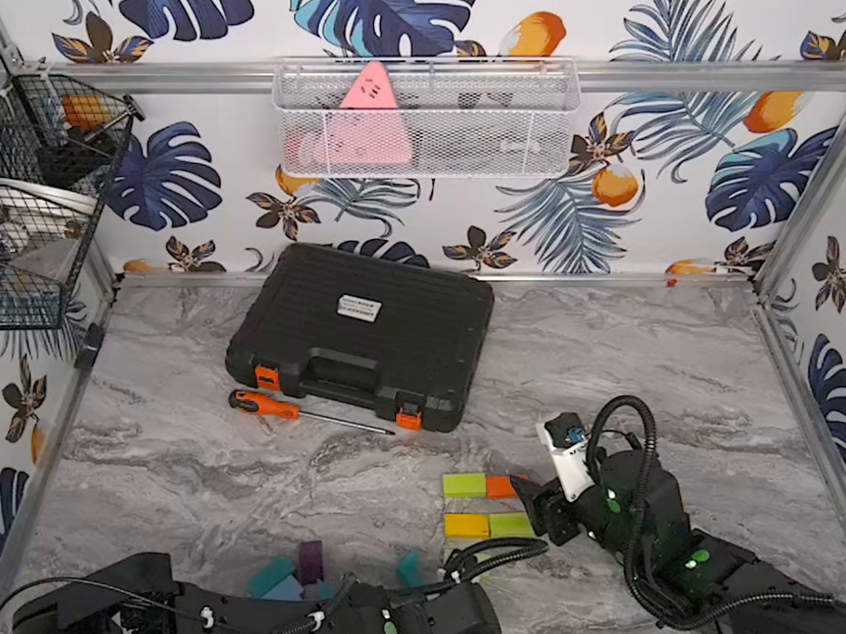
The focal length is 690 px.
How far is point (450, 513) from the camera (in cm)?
96.5
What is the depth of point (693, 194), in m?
1.141
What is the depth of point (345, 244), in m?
1.240
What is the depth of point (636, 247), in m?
1.237
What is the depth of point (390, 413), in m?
1.012
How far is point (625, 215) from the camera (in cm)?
117.8
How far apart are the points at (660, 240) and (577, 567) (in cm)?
62.4
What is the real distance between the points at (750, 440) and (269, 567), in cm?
72.3
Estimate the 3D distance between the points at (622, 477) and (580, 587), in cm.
30.9
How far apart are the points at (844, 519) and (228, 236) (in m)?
1.061
